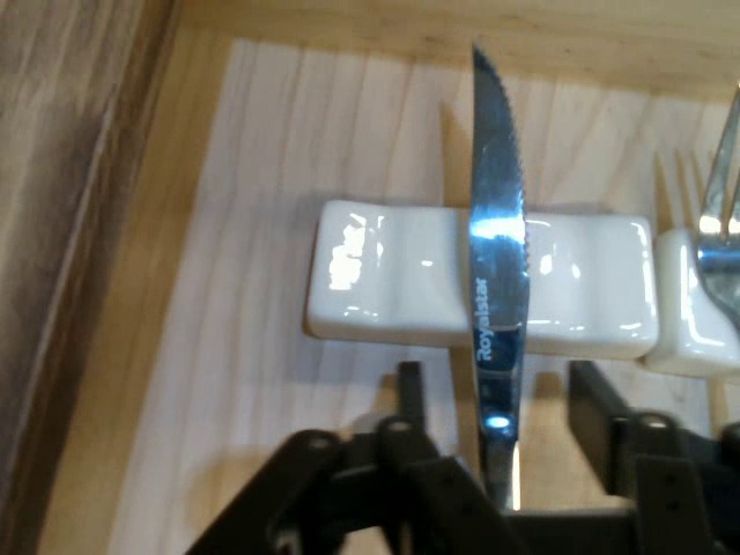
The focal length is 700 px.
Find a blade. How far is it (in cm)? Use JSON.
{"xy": [500, 280], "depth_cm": 20.6}
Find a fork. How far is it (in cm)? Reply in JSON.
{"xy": [718, 236], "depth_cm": 20.8}
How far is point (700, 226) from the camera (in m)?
0.210
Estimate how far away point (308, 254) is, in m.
0.238
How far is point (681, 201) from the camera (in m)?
0.234
